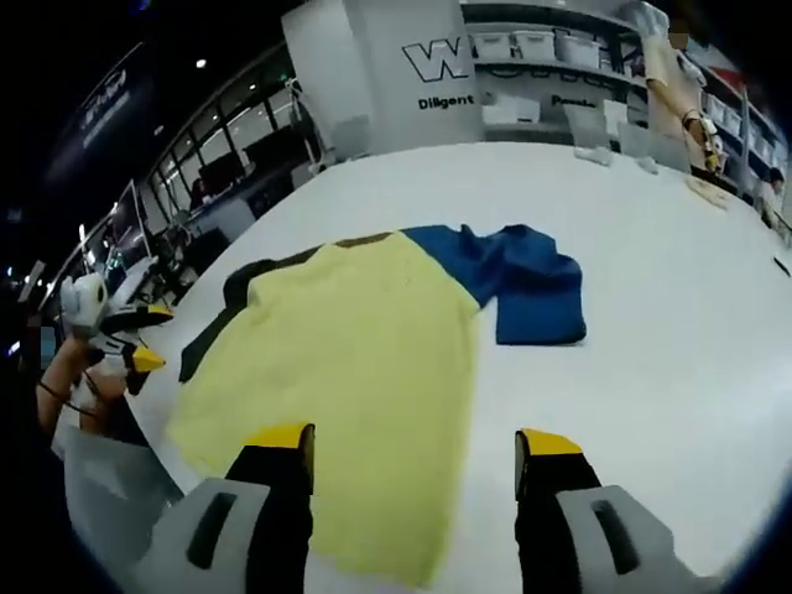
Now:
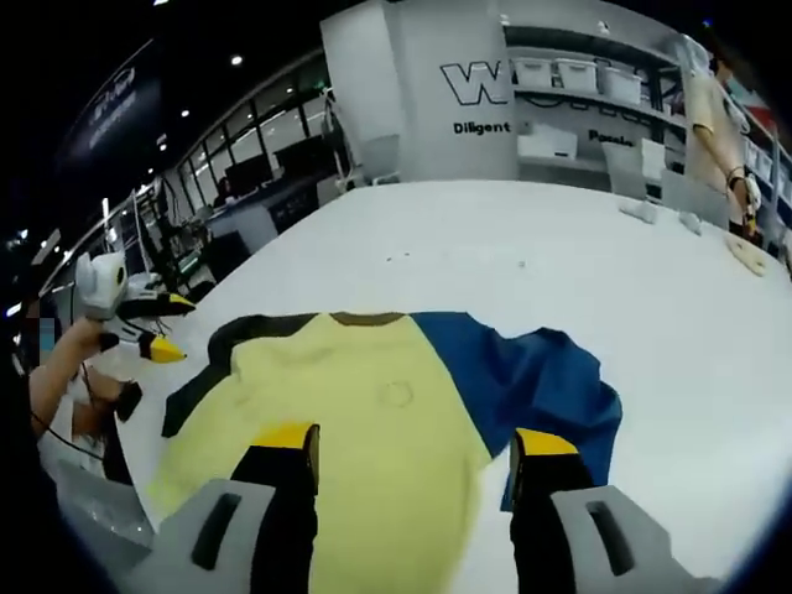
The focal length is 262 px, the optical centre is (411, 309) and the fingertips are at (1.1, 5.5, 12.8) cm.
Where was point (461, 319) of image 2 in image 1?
[441, 229]
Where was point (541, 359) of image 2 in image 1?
[507, 242]
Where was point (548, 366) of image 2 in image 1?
[513, 244]
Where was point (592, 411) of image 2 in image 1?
[551, 267]
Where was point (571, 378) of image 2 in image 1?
[532, 251]
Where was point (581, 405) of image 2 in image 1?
[542, 264]
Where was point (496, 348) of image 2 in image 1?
[473, 242]
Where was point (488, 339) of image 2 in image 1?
[465, 237]
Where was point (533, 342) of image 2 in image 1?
[502, 236]
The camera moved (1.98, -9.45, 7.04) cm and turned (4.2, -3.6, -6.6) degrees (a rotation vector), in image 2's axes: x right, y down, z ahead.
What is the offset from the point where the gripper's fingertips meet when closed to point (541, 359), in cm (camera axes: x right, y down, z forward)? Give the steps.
Match in image 1: (507, 242)
Lens distortion: too large to triangulate
Depth by eye ≈ 22.3 cm
Right of the camera ≈ 12.3 cm
Down from the camera ≈ 4.7 cm
Offset = (right, down, depth) − fingertips = (12.3, 4.7, 22.3) − (1.1, 5.5, 12.8) = (11.2, -0.8, 9.5) cm
Is that point where the fingertips would close? no
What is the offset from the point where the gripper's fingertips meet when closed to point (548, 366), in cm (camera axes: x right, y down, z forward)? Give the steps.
Match in image 1: (513, 244)
Lens distortion: too large to triangulate
Depth by eye ≈ 21.0 cm
Right of the camera ≈ 12.5 cm
Down from the camera ≈ 5.2 cm
Offset = (right, down, depth) − fingertips = (12.5, 5.2, 21.0) − (1.1, 5.5, 12.8) = (11.4, -0.3, 8.2) cm
Is that point where the fingertips would close? no
